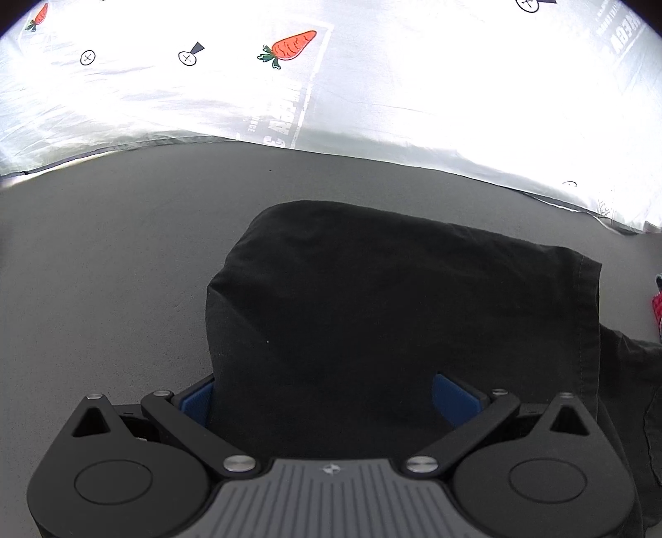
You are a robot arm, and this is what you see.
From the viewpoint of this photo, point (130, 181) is 13.3 in away.
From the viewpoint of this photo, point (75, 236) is 10.7 in away.
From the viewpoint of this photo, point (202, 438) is 2.7 in away.
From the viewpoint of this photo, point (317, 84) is 12.2 in away.
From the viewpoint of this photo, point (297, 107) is 13.7 in away.
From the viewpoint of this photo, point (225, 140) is 15.8 in away.
